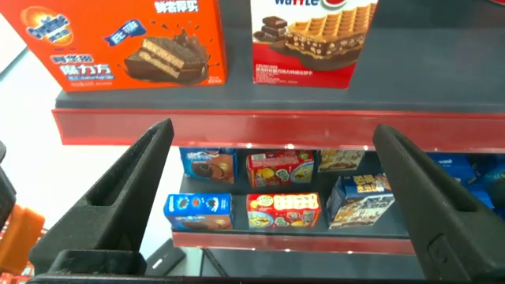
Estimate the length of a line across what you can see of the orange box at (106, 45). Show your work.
Physical size ≈ 16.4 cm
Edge pixels: (28, 45), (224, 45)
Apparent size = 224 − 28 = 196 px
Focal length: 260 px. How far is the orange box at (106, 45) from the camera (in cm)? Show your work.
Depth = focal length × physical size / apparent size = 260 × 16.4 / 196 = 21.8 cm
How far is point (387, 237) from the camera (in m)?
0.563
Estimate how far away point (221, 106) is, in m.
0.257
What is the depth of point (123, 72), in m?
0.250
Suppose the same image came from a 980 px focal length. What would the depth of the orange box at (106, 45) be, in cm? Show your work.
Depth = focal length × physical size / apparent size = 980 × 16.4 / 196 = 82.0 cm
